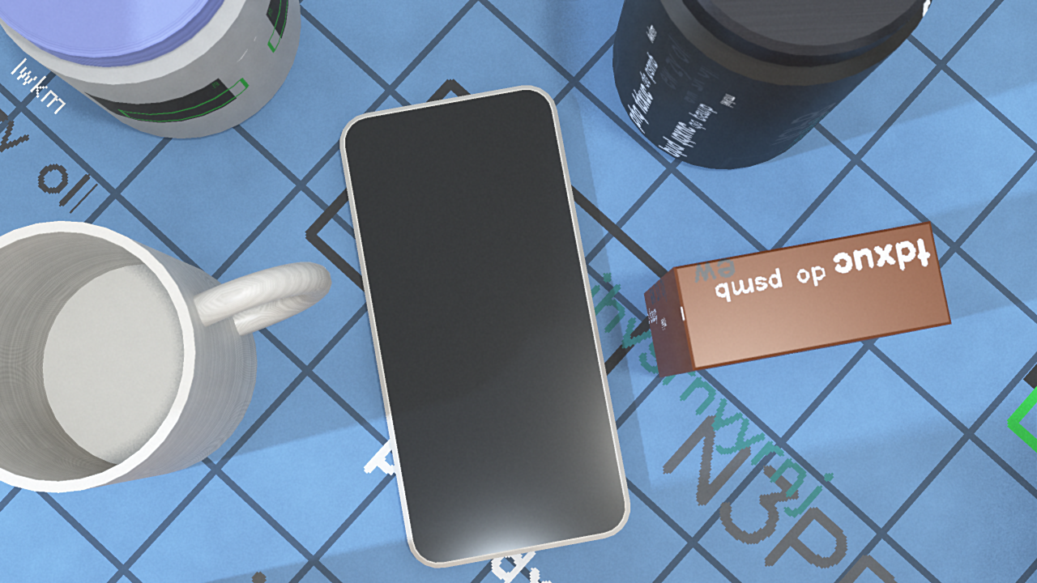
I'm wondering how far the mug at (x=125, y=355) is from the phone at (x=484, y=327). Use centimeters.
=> Approximately 12 cm.
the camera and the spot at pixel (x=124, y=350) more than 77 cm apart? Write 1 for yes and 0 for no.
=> 0
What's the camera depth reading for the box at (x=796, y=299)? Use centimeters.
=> 38 cm, roughly.
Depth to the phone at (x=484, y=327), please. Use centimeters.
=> Looks like 46 cm.
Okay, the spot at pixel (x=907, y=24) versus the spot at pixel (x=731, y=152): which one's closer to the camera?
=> The spot at pixel (x=907, y=24) sits closer.
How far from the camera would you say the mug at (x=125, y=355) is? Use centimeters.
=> Maybe 47 cm.
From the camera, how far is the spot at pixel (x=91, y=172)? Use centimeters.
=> Maybe 47 cm.
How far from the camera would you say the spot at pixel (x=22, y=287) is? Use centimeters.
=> Depth: 42 cm.
